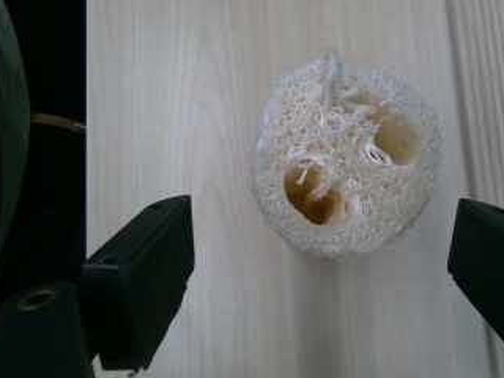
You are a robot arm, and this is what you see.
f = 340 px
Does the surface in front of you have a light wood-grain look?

Yes, the surface has a pale wood-grain look.

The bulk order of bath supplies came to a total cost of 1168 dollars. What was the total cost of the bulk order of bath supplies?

The bulk order cost 1168 dollars in total.

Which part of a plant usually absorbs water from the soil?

The roots

Can I get the width of the loofah at (345, 158) in metres?

0.056 m.

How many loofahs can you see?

I can see one loofah.

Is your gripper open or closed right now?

My gripper is open.

